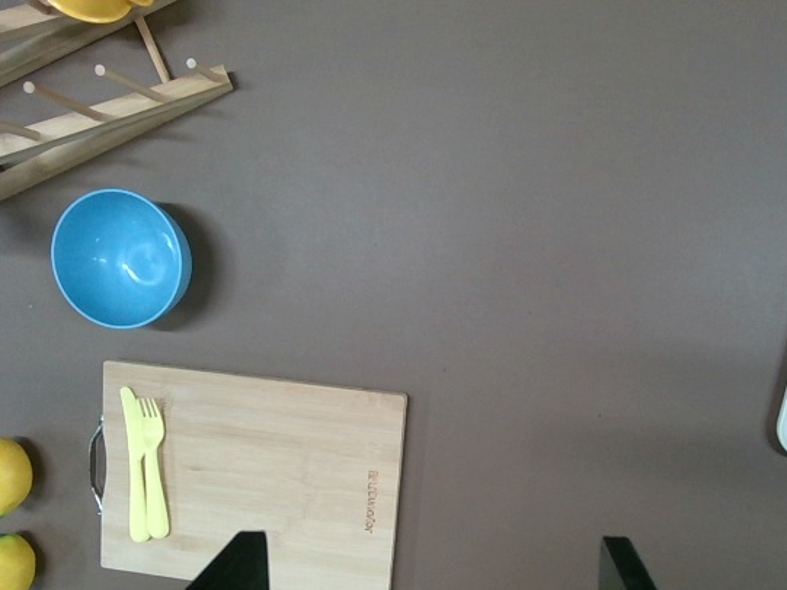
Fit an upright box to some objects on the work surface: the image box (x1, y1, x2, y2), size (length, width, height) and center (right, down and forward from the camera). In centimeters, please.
- blue bowl: [51, 189, 192, 328], [13.0, 12.7, 5.0], [-26.8, -3.2, 62.1] cm

